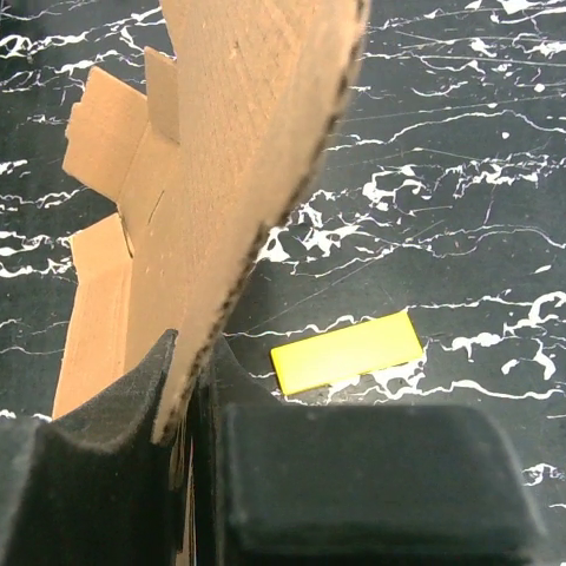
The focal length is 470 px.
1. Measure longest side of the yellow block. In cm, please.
~8.8 cm.
